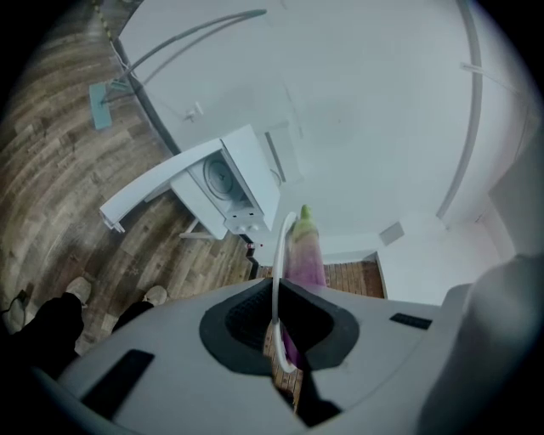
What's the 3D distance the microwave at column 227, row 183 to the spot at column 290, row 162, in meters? 0.358 metres
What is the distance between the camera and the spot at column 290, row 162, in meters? 0.666 metres
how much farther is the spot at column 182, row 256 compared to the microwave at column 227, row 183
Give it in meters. 0.124 metres
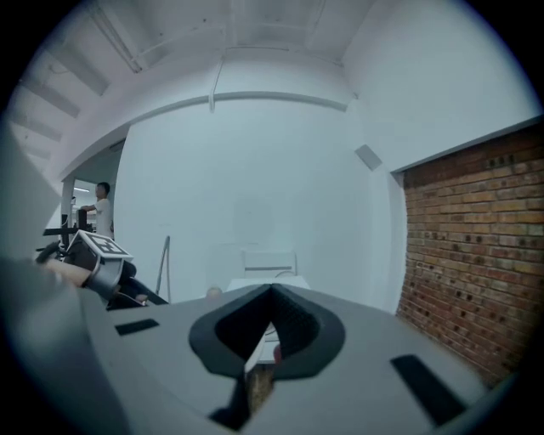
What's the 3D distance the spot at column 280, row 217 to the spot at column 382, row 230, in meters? 0.808 metres
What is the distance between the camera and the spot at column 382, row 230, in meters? 0.825 metres
